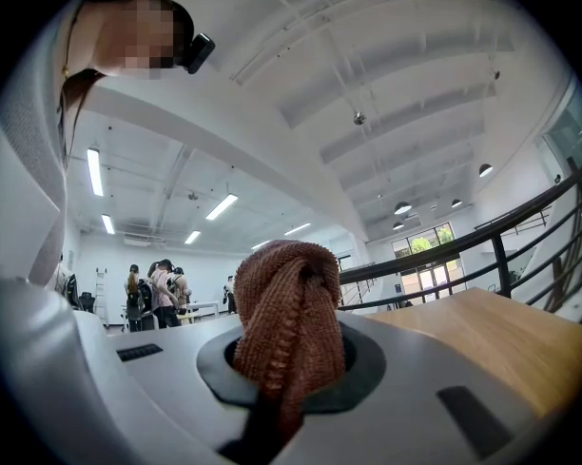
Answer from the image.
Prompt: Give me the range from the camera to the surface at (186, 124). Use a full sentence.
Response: From the lens, the surface at (186, 124) is about 31.8 in away.

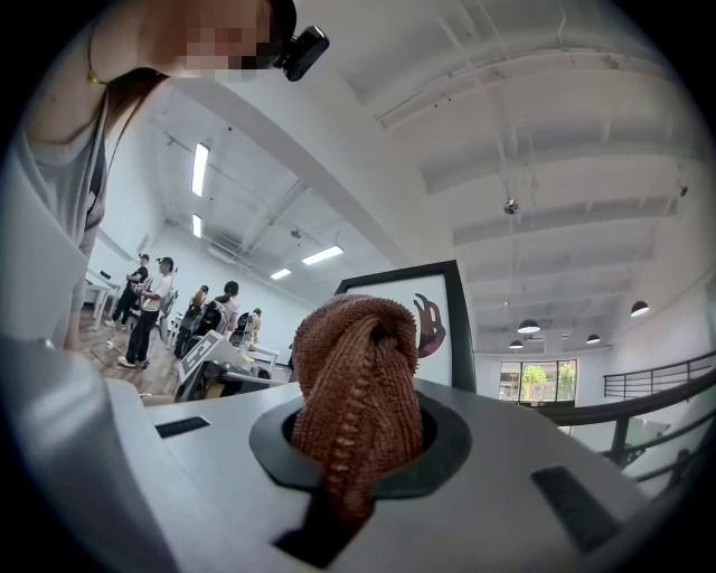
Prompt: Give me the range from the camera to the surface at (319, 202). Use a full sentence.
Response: From the lens, the surface at (319, 202) is about 123.7 in away.

